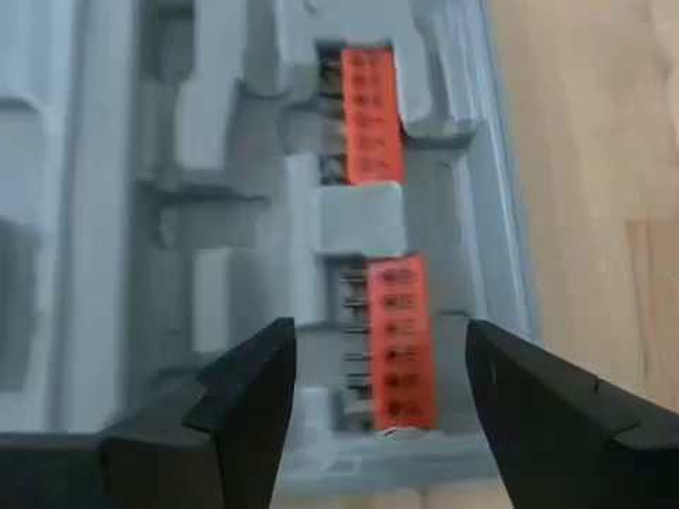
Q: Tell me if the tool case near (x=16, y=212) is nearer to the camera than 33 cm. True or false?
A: True
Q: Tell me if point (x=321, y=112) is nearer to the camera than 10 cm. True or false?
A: False
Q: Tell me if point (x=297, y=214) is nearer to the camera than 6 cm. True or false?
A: False
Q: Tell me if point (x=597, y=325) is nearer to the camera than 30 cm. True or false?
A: True
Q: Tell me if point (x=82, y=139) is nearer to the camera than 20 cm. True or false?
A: True
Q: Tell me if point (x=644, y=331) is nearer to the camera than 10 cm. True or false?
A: False
